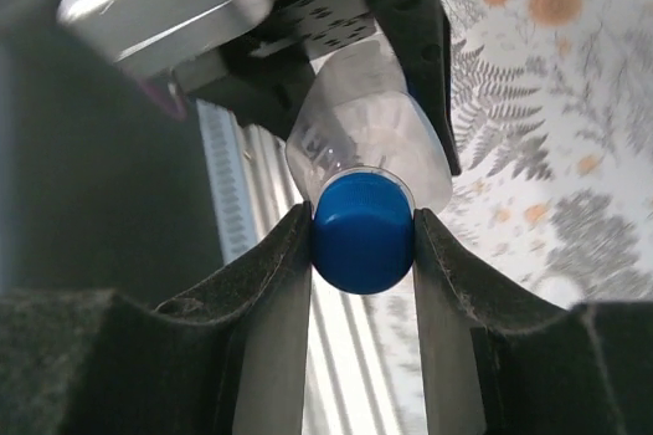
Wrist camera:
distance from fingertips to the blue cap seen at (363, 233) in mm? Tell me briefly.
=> Around 19 millimetres, I'd say.
